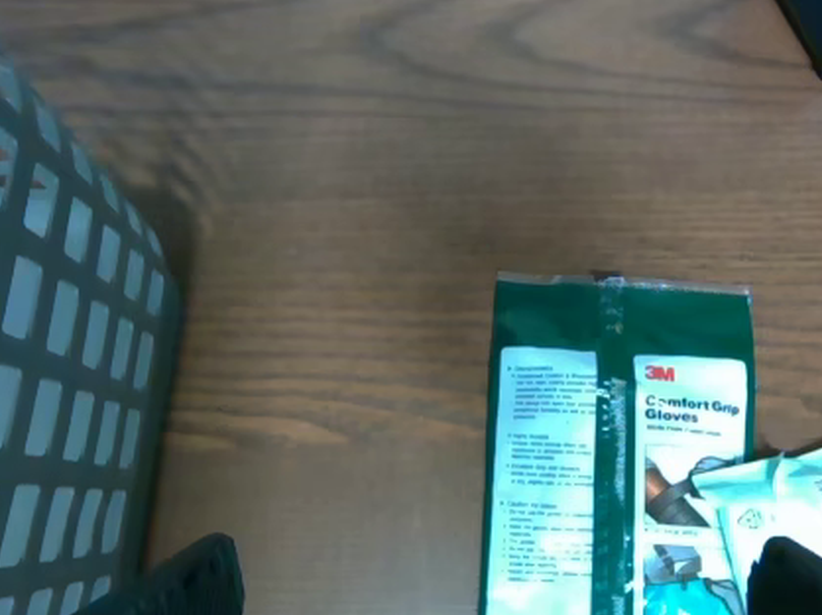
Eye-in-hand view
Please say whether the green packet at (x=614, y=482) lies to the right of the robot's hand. Yes
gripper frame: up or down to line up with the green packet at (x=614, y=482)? Down
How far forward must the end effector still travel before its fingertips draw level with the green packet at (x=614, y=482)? 7.3 in
